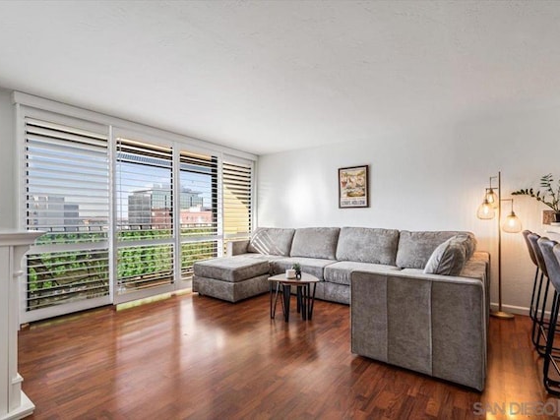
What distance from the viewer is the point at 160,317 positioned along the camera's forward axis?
3.36 m

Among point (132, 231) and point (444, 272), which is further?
point (132, 231)

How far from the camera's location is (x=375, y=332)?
7.37ft

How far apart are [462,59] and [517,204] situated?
2146 millimetres

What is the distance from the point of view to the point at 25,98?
3.00 m

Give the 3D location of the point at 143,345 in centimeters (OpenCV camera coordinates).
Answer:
(-121, 121, 263)

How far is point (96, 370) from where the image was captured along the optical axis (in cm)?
221

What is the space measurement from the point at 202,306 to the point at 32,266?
6.01ft

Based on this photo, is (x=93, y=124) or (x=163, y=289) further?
(x=163, y=289)

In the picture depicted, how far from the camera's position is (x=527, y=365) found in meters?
2.19

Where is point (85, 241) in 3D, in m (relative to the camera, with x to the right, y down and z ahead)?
(-2.30, 0.37, 3.50)

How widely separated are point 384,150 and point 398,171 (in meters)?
0.39

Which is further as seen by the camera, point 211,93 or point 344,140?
point 344,140

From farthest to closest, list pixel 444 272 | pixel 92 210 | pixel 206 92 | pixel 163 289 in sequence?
pixel 163 289
pixel 92 210
pixel 206 92
pixel 444 272

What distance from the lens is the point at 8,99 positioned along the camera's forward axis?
3.01 meters

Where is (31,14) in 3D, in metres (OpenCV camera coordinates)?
(-1.53, -1.21, 1.83)

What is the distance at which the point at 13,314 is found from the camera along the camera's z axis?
1.74 metres

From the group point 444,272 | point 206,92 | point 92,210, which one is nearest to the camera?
point 444,272

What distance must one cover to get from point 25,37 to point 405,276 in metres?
3.18

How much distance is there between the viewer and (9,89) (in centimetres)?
292

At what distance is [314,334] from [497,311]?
7.78ft

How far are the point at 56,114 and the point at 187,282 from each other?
2746 millimetres

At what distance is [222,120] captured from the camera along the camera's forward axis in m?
3.82
